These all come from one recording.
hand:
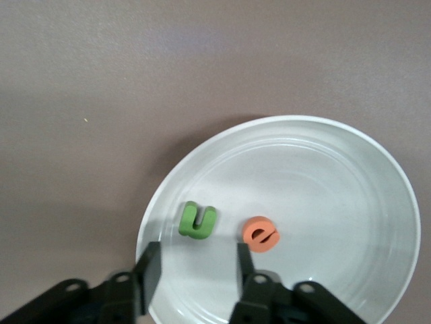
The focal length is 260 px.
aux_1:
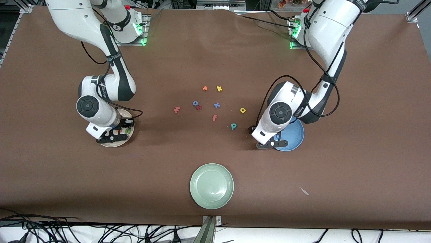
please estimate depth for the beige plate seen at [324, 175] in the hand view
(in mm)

187

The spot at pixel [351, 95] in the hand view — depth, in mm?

183

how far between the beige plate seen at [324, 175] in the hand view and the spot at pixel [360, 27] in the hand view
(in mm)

103

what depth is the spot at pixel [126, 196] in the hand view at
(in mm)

188

